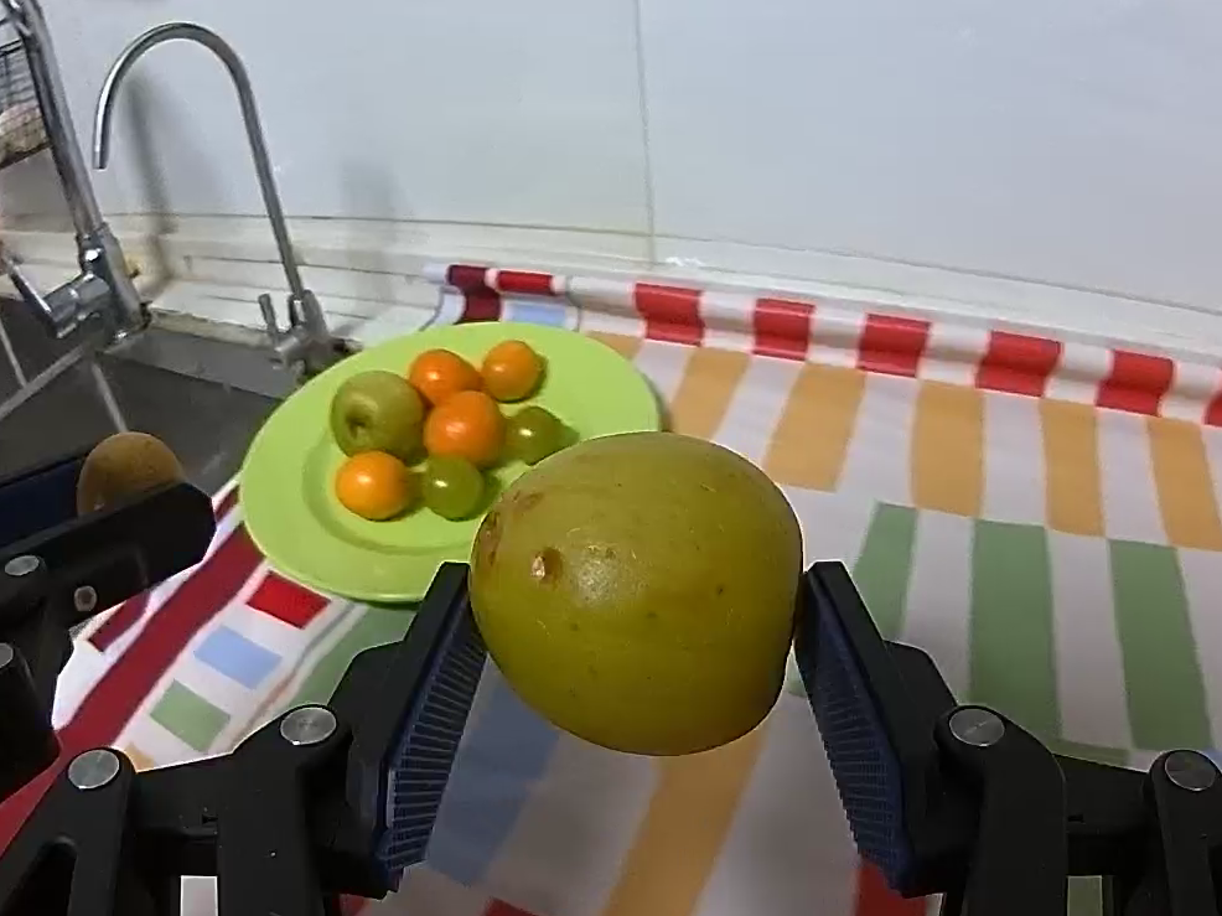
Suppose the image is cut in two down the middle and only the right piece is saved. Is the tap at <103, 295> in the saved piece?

No

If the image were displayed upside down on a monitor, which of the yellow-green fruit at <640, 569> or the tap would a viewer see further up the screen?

The yellow-green fruit

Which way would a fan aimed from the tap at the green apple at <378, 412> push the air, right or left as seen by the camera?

Right

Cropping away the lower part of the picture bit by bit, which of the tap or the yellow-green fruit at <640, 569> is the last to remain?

The tap

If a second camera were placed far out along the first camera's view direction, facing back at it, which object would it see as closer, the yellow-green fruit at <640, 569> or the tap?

The tap

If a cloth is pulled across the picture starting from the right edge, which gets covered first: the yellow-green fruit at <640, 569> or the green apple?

The yellow-green fruit

